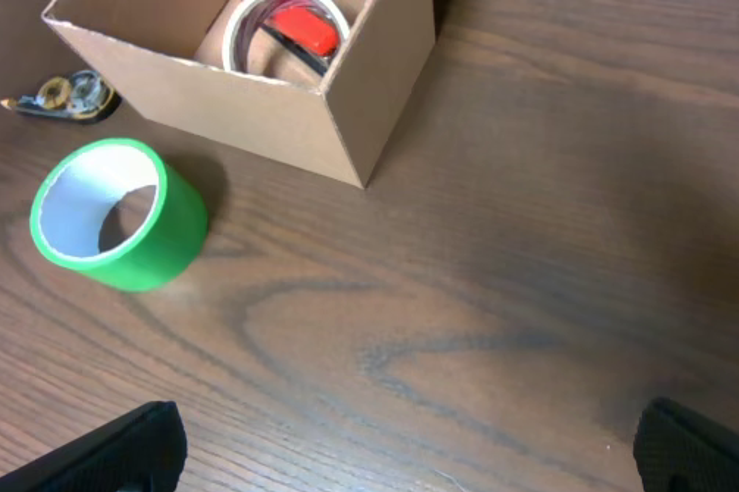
Which is nearer to the fingers' tips: the dispenser @ (66,96) or the box @ (257,88)?

the box

Work out how far left or right the green roll @ (118,213) is from the claw. (in mm)

left 210 mm

Would the gripper still be short of the green roll @ (118,213) after advancing 200 mm in the direction it points? (yes/no)

yes

